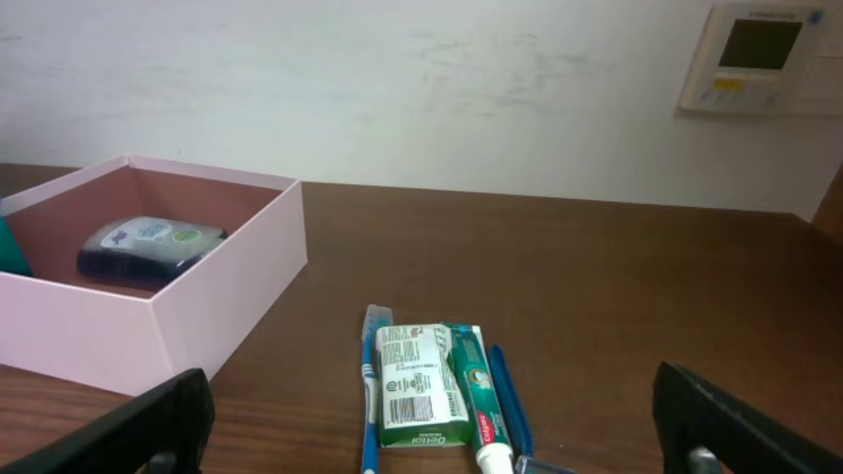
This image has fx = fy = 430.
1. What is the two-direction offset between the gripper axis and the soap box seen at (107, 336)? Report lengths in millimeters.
left by 191 mm and down by 92 mm
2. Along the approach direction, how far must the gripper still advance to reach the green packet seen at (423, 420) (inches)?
4.4 in
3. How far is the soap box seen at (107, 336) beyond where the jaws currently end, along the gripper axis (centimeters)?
13.7 cm
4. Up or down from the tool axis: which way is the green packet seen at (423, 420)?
down
